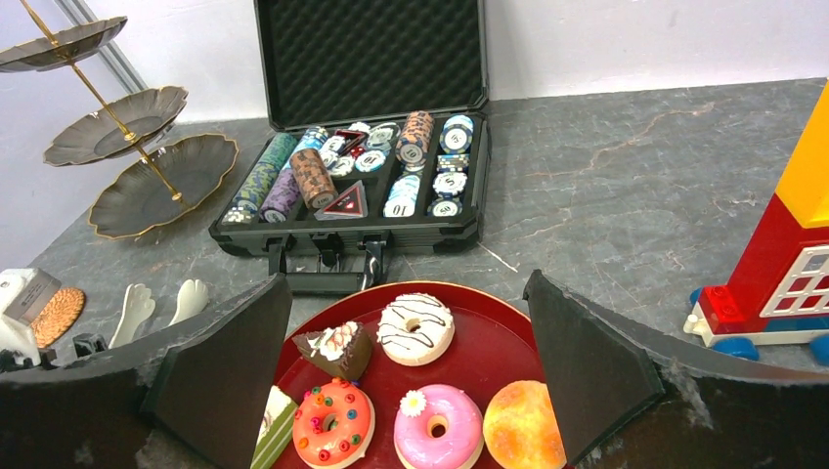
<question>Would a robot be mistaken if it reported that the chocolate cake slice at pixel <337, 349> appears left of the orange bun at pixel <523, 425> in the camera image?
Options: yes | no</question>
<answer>no</answer>
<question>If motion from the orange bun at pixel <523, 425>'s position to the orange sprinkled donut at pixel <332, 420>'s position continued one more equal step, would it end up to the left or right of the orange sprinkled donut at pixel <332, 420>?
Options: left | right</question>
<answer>left</answer>
